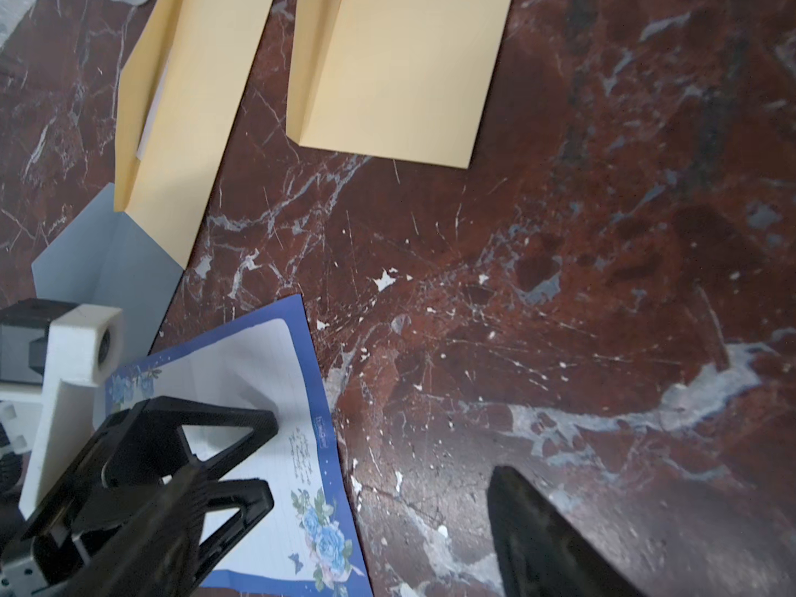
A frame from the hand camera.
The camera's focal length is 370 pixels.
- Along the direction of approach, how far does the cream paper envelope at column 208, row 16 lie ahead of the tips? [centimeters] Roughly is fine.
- The cream paper envelope at column 208, row 16 is 27 cm ahead.
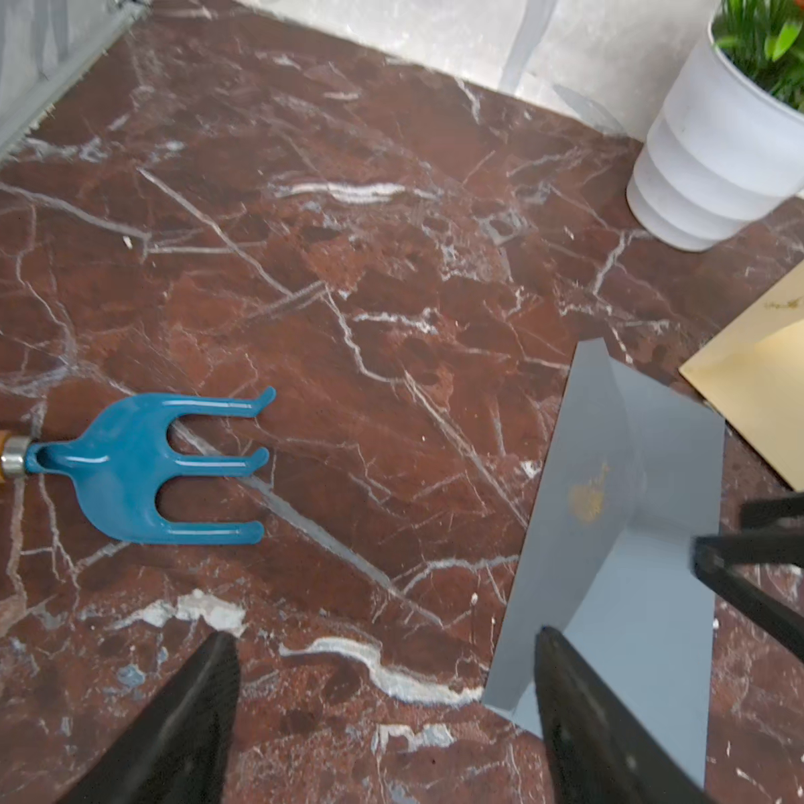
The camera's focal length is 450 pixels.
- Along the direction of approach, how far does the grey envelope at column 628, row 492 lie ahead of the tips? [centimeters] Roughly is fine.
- The grey envelope at column 628, row 492 is 16 cm ahead.
